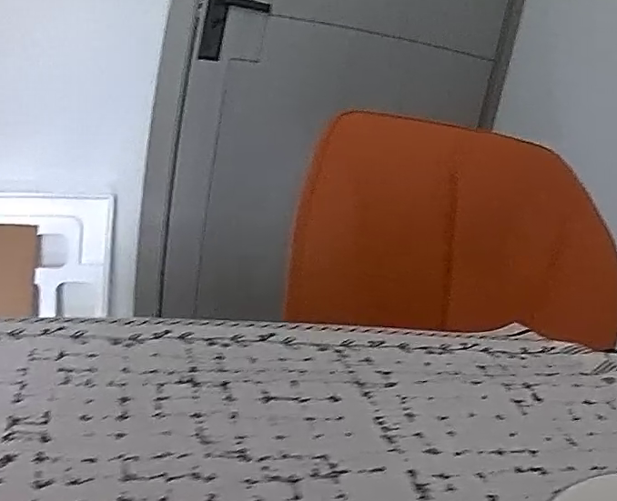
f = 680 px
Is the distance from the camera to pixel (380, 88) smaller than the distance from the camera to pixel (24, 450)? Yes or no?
No
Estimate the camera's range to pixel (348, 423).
15.6 inches
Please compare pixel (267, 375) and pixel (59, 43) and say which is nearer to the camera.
Pixel (267, 375)
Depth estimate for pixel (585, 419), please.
17.5 inches
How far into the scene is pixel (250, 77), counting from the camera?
64.3 inches
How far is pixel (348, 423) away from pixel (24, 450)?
7.5 inches
